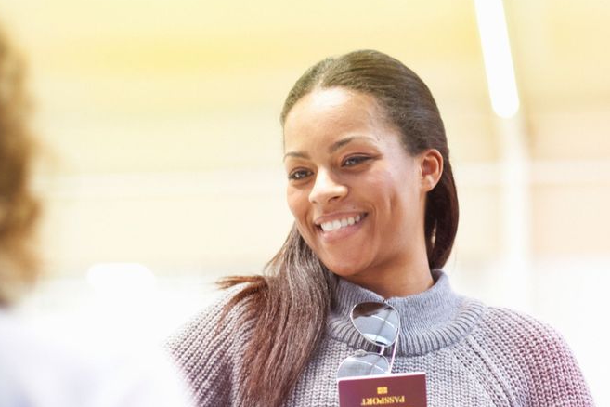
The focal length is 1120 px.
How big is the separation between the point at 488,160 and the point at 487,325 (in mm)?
280

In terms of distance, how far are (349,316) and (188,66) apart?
1.67ft

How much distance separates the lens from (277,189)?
1.83 meters

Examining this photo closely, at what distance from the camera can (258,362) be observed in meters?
1.74

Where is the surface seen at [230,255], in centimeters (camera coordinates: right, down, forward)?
(-12, 8, 182)

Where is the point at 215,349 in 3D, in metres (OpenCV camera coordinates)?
(-0.14, 0.23, 1.77)

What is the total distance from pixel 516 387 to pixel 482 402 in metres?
0.07

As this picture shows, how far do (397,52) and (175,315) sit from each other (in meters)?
0.55

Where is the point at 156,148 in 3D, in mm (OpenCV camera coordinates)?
(-246, -92, 1897)

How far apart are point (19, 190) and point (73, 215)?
154 mm

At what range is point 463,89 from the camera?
1.84m

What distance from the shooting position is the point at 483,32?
1.90 metres

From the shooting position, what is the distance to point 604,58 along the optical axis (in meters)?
1.89

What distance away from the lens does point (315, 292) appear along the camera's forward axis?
1.76m

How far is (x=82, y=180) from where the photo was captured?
1.90 meters

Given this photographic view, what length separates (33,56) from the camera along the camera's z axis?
1.91 meters

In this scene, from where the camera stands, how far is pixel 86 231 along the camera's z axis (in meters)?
1.89

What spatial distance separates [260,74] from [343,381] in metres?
0.53
